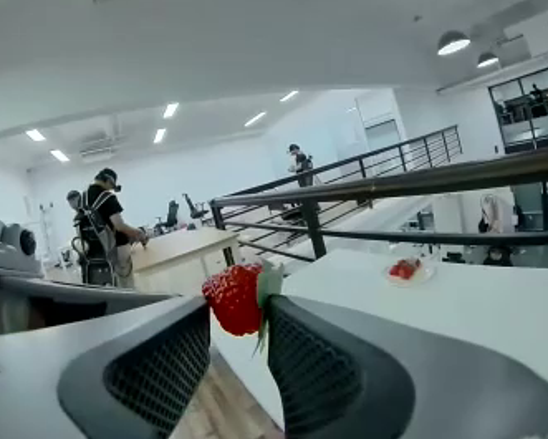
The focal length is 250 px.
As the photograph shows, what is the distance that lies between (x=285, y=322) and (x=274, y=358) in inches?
0.88

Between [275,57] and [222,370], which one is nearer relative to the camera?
[222,370]

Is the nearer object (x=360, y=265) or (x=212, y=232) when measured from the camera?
(x=360, y=265)

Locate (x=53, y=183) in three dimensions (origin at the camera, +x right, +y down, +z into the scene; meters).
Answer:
(-5.984, -0.796, 5.294)

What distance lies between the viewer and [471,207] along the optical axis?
654.1 centimetres

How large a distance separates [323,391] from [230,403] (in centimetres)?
161.4

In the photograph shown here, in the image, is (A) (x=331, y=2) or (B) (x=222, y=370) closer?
(B) (x=222, y=370)

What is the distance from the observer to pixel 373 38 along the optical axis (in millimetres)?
3736

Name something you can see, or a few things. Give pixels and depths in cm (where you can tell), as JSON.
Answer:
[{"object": "person", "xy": [101, 221], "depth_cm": 177.8}, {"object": "plate", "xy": [408, 269], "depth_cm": 68.2}, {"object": "red strawberry", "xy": [234, 297]}]

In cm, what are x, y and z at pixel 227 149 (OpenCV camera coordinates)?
(-128.5, -193.4, 670.9)

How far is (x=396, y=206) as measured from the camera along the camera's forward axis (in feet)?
13.521

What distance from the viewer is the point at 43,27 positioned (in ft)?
4.683

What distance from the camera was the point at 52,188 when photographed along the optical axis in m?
5.295

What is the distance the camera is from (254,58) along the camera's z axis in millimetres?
2711

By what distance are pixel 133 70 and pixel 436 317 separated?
2.904 metres

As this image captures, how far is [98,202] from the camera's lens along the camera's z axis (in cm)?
182.8

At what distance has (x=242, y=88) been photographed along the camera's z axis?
107.06 inches

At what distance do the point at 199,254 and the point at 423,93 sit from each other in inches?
264.76
